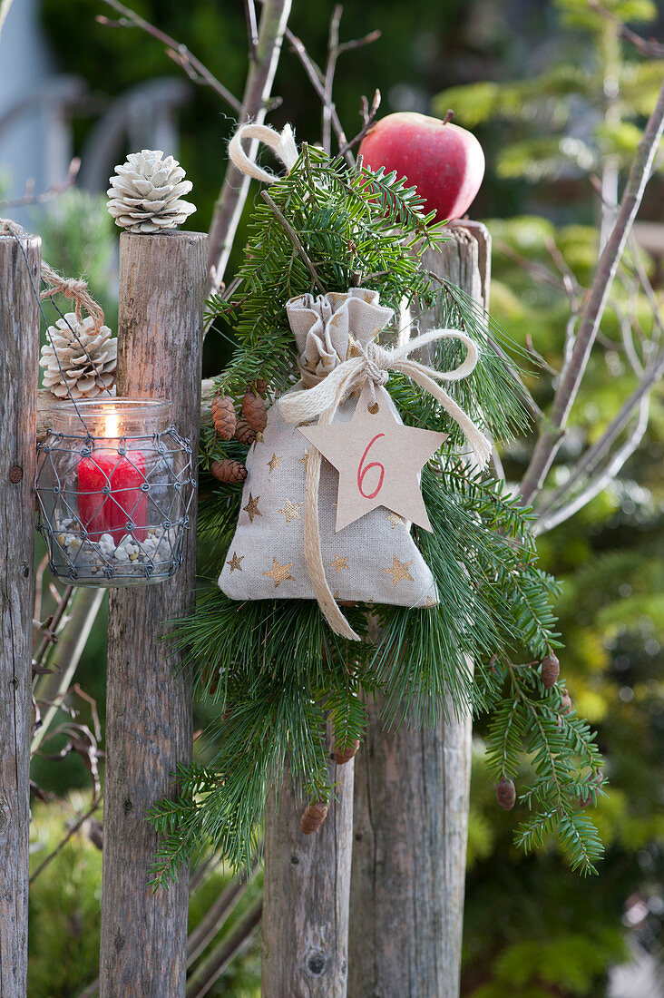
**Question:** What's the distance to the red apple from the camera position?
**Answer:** 94.1 centimeters.

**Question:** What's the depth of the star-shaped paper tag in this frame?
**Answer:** 83.5 centimeters.

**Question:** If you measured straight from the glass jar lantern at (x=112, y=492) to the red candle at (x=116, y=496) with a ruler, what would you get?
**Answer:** 0.3 centimeters.

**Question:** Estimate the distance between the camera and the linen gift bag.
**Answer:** 84.6 centimeters.

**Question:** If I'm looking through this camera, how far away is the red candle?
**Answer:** 80.0 centimeters.

